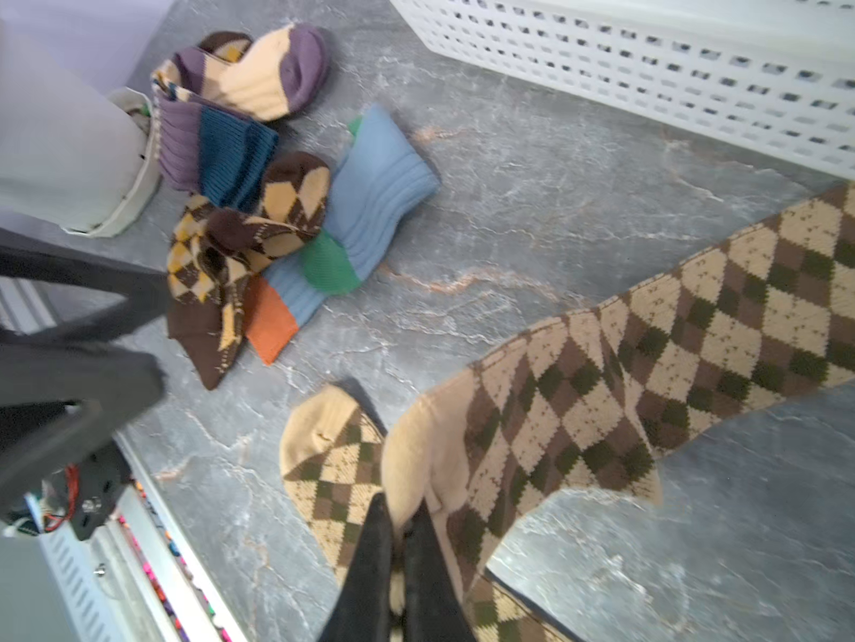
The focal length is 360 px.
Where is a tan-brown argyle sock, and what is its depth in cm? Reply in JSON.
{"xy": [227, 244], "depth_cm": 22.4}
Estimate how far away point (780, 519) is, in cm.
16.2
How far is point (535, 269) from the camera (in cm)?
22.2
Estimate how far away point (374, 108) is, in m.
0.258
